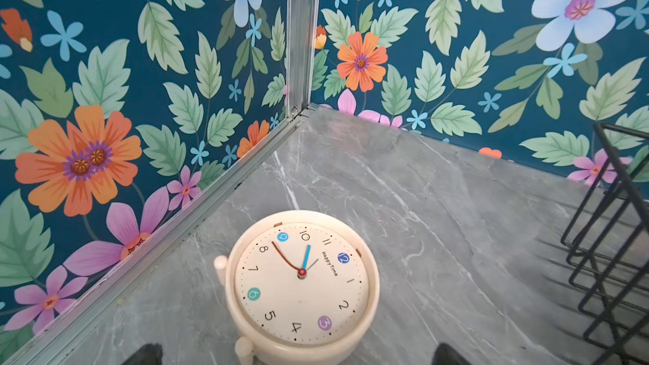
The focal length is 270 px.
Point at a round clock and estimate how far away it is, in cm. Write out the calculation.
Position in the image: (298, 274)
Edges: (228, 309), (378, 272)
Size in pixels = √((378 - 228)² + (309 - 272)²) = 154 px
True size ≈ 11.9 cm
Distance from the camera = focal length · true size / size in pixels = 270 · 11.9 / 154 = 20.9 cm
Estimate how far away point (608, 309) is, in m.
0.212
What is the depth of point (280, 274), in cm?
22.7
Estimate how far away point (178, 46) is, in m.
0.300
